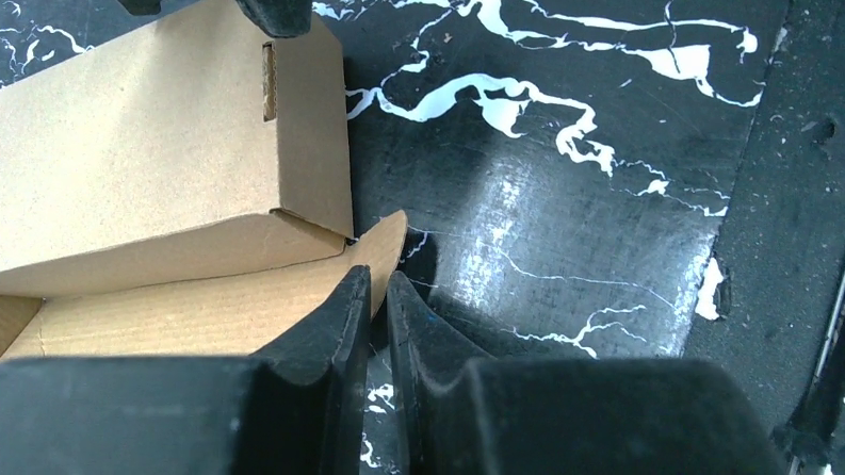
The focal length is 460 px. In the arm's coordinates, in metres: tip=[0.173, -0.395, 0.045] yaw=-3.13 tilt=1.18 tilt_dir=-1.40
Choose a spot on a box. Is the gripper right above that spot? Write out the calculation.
Box: at (146, 224)
Where the gripper would land: (405, 289)
Error right in the picture ~ -0.074 m
Error up in the picture ~ 0.018 m
Picture right, in the arm's axes = (cos(yaw), sin(yaw)) = (cos(-3.13), sin(-3.13)) = (-1.000, -0.012)
Picture up, in the arm's axes = (-sin(yaw), cos(yaw)) = (0.012, -1.000)
Move = error right * picture right + error up * picture up = -0.074 * (-1.000, -0.012) + 0.018 * (0.012, -1.000) = (0.074, -0.017) m
Goal = tip + move = (0.173, -0.395) + (0.074, -0.017) = (0.247, -0.412) m
Distance to move = sqrt(0.074**2 + (-0.017)**2) = 0.076 m
Lined up (within 0.02 m)? 0.076 >= 0.02, so no
